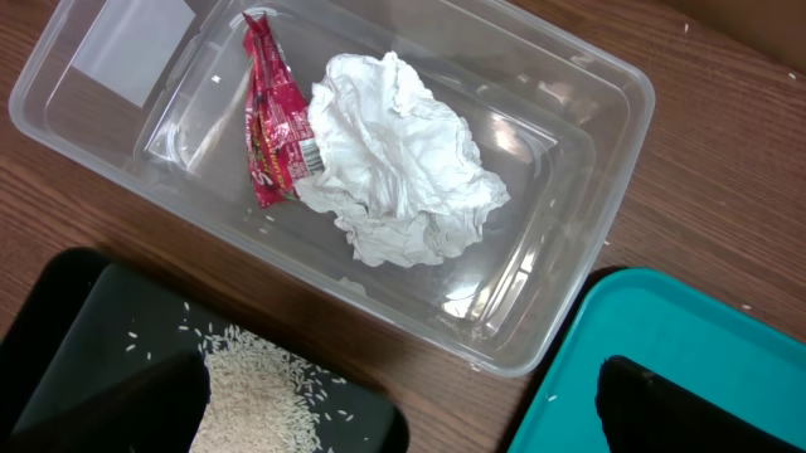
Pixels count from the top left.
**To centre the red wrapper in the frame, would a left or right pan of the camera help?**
left

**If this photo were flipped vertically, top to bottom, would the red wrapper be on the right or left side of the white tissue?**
left

